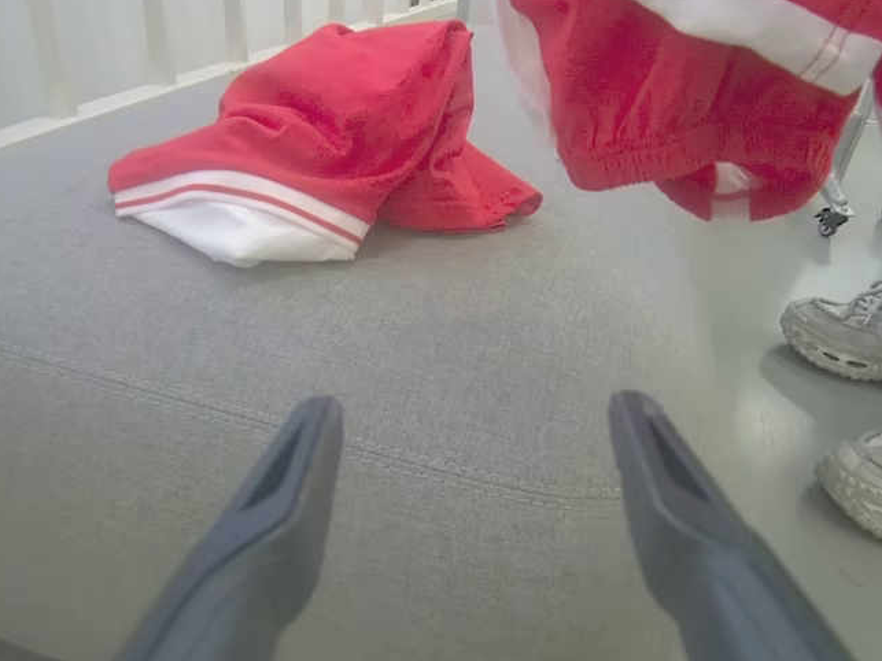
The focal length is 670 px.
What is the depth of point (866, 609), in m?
0.67
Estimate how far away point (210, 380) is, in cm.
32.0
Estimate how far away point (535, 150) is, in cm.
54.9
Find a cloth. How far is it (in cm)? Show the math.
Position in the image: (332, 151)
Endpoints: (111, 190), (471, 114)
Size in the image = √((471 - 111)² + (190 - 114)²) = 368 px
Real size ≈ 21.8 cm
Depth = focal length · real size / size in the image = 670 · 21.8 / 368 = 39.7 cm
